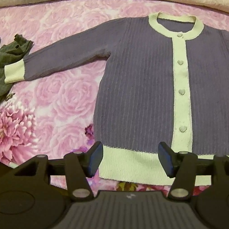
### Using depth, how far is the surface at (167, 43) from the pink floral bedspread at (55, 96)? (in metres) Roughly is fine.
0.38 m

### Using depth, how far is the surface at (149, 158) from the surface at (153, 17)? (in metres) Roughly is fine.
0.48 m

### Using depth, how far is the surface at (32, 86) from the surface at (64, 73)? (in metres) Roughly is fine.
0.12 m

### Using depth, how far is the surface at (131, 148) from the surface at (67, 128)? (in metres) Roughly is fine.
0.18 m

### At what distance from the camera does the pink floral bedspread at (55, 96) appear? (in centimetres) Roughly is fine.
47 cm

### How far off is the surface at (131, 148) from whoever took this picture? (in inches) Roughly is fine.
15 in

